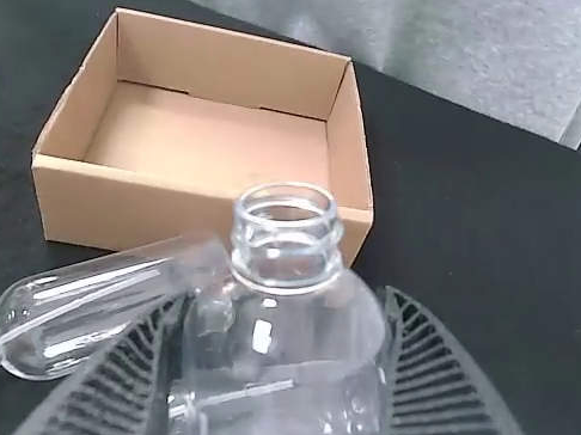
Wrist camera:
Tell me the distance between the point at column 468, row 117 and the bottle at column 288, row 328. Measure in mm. 345 mm
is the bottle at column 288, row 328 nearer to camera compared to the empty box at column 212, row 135 yes
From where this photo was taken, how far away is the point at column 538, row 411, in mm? 255 mm
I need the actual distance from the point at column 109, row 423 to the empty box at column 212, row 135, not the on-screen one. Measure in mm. 259 mm
